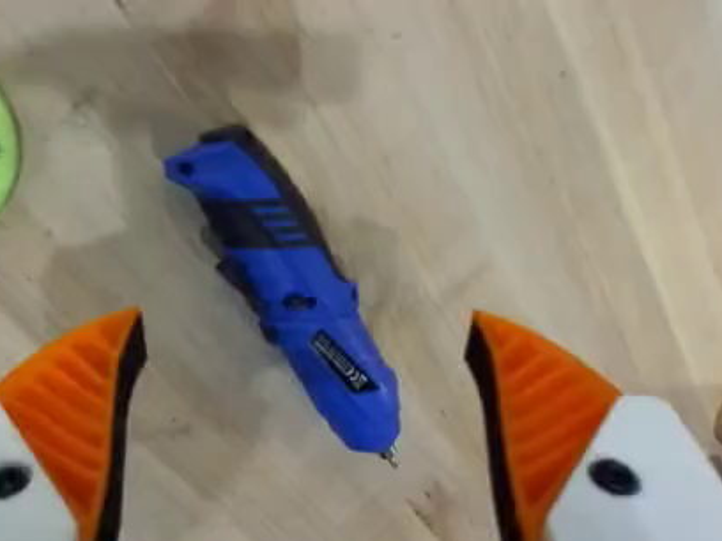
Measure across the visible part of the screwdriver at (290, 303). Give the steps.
Actual size ≈ 4.8 cm
Endpoints: (258, 323), (340, 274)
Size in pixels = √((340 - 258)² + (323 - 274)²) = 96 px
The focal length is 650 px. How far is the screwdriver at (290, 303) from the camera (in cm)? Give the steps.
Depth = focal length × actual size / size in pixels = 650 × 4.8 / 96 = 32.5 cm
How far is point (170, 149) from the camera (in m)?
0.312
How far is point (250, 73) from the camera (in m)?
0.311
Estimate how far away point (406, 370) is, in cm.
40.7
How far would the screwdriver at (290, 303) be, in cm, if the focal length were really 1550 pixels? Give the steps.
Depth = focal length × actual size / size in pixels = 1550 × 4.8 / 96 = 77.5 cm
